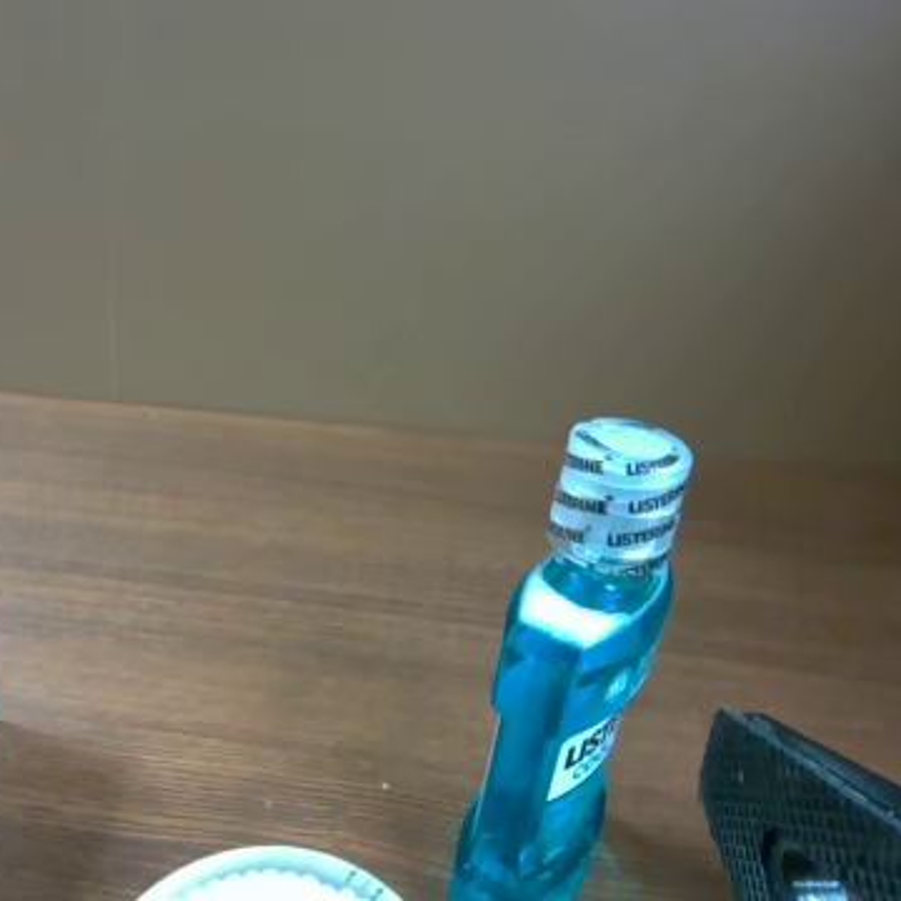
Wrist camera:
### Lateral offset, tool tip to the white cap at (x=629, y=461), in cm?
Lining my fingers up with the white cap at (x=629, y=461) takes a sideways move of 7.2 cm right.

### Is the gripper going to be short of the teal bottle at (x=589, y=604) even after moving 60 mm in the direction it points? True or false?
true

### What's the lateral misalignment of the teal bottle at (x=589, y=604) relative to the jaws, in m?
Centering the tool tip on the teal bottle at (x=589, y=604) calls for a sideways translation of 0.065 m right.

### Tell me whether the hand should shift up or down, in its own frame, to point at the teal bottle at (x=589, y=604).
For pointing at the teal bottle at (x=589, y=604), the required vertical shift in the gripper's frame is down.

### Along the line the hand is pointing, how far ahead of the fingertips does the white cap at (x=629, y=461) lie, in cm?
Moving straight along its axis, the tool tip reaches the level of the white cap at (x=629, y=461) after 10.9 cm.

